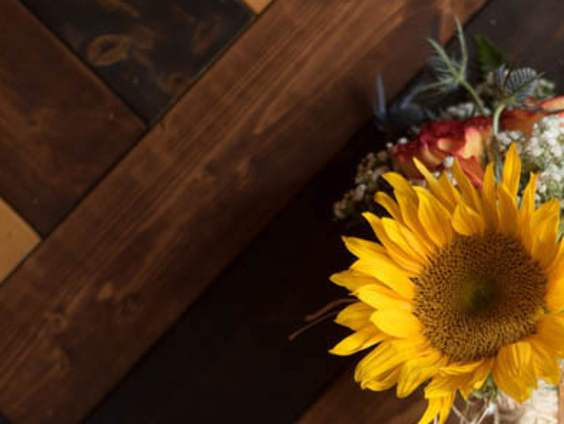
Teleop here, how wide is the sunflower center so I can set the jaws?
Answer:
6.2 centimetres
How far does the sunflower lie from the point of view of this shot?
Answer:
60.9 centimetres
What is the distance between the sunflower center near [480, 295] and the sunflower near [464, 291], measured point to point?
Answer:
0.8 centimetres
